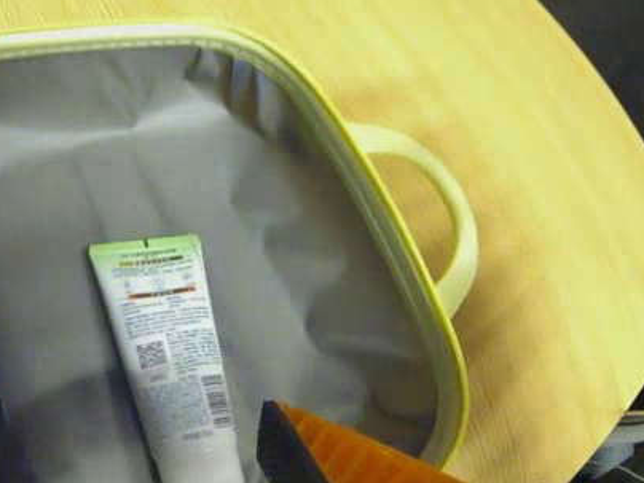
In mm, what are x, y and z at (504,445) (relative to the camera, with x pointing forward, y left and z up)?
(348, -154, -172)

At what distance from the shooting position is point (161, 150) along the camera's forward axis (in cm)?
27.4

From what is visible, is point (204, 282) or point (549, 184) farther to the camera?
point (549, 184)

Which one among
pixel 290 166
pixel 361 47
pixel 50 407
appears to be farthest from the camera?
pixel 361 47

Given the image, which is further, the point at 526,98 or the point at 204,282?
the point at 526,98

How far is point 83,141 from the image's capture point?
250 mm

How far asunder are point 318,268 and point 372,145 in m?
0.09

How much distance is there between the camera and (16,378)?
191mm

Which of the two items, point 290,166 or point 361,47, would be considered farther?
point 361,47

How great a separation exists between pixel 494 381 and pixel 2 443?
334 millimetres

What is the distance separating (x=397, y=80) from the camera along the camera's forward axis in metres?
0.43

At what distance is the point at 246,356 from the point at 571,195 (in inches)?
17.23

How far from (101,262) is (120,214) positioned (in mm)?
39

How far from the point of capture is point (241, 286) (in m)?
0.27

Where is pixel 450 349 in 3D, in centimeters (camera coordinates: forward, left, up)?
(25.5, -7.0, -6.2)

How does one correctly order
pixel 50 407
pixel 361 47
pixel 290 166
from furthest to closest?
pixel 361 47 → pixel 290 166 → pixel 50 407

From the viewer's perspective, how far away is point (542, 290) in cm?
43.3

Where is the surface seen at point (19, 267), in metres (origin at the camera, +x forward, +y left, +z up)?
(0.209, 0.141, -0.016)

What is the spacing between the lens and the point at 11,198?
0.22 metres

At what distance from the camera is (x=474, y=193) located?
1.387 ft

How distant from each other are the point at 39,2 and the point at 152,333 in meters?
0.27

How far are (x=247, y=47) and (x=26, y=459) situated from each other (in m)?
0.27

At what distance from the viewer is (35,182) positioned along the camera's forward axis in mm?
228
